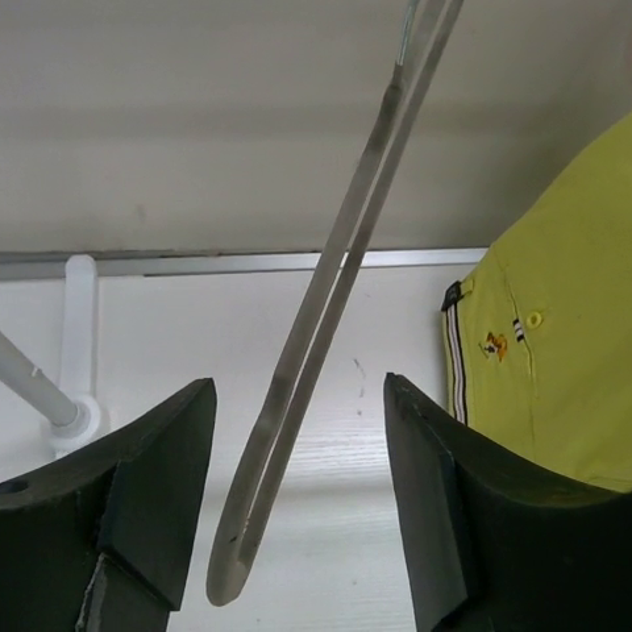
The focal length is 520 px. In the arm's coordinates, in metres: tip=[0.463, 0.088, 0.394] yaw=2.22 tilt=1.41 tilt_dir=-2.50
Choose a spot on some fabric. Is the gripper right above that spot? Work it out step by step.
Fabric: pixel (591, 328)
Spot straight below the gripper: (307, 550)
Gap right in the image ≈ 0.199 m
Gap up in the image ≈ 0.116 m
Image right, in the arm's axes = (cos(yaw), sin(yaw)) = (cos(2.22), sin(2.22)) = (-0.605, 0.797)
Image up, in the arm's axes = (-sin(yaw), cos(yaw)) = (-0.797, -0.605)
Move = gap right * image right + gap up * image up = 0.199 * (-0.605, 0.797) + 0.116 * (-0.797, -0.605) = (-0.213, 0.088) m
Target = tip + move = (0.463, 0.088) + (-0.213, 0.088) = (0.250, 0.176) m
Distance to move = sqrt((-0.213)^2 + 0.088^2) = 0.230 m
Lined up (within 0.02 m)? 0.230 >= 0.02, so no
